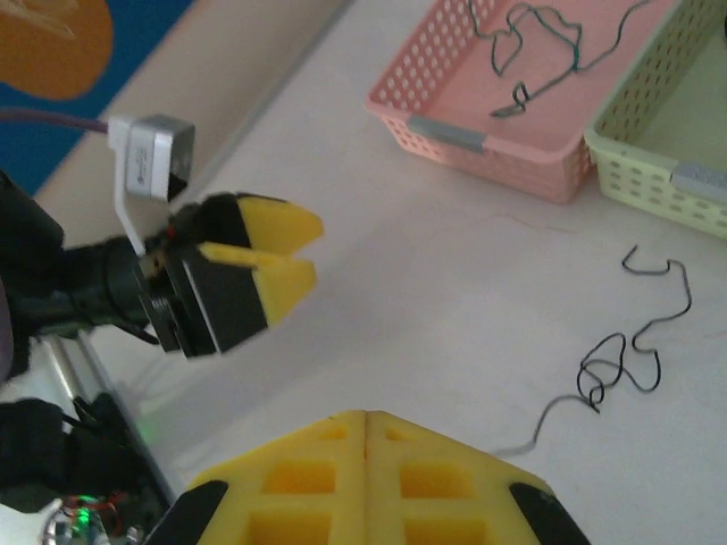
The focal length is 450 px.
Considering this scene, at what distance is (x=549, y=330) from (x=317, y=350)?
213 mm

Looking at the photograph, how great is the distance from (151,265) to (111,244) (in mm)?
56

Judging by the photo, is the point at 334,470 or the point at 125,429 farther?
the point at 125,429

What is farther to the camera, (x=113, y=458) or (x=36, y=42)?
(x=36, y=42)

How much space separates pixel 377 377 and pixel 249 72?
1.830 ft

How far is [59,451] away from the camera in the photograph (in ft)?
1.329

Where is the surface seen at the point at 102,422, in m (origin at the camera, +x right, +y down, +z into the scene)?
(-0.303, 0.177, 0.519)

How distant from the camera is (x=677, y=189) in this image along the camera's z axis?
0.904 ft

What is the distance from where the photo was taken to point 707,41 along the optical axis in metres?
0.377

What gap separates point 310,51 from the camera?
0.679m

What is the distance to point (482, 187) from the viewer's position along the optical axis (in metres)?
0.428

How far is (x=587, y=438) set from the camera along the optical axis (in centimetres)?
30.6

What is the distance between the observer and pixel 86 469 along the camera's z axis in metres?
0.431

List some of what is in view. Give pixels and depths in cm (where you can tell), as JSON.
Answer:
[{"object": "pink basket", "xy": [477, 114], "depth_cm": 46.2}, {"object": "dark green cable", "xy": [577, 51]}]

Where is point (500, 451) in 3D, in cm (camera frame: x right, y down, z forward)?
(10.3, 13.2, 32.7)

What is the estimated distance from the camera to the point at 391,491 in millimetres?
62

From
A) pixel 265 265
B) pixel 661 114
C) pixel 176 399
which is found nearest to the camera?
pixel 265 265
